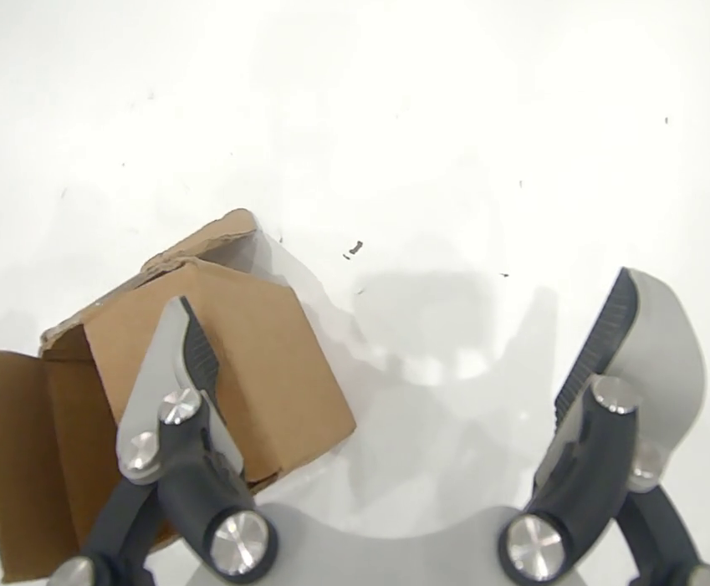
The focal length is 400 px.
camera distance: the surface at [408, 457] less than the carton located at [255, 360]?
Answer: no
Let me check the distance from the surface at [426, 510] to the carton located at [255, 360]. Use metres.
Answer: approximately 0.110 metres
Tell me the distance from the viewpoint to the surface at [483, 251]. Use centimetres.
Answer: approximately 19.6 centimetres
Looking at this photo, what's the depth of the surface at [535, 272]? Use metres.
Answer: approximately 0.188 metres
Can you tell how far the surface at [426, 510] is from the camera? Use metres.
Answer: approximately 0.185 metres
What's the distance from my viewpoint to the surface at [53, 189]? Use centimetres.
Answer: approximately 27.7 centimetres
